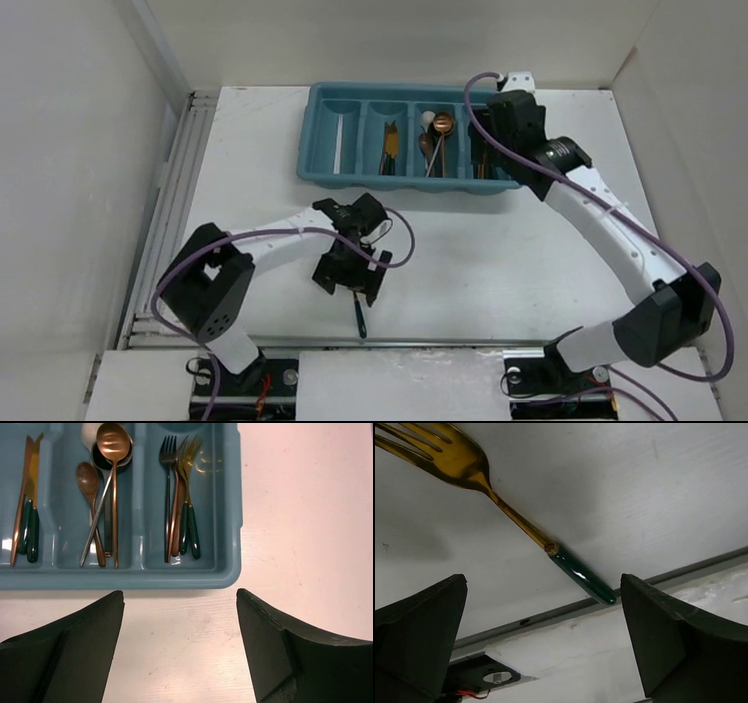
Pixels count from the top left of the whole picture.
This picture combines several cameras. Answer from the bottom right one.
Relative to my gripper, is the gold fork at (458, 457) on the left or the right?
left
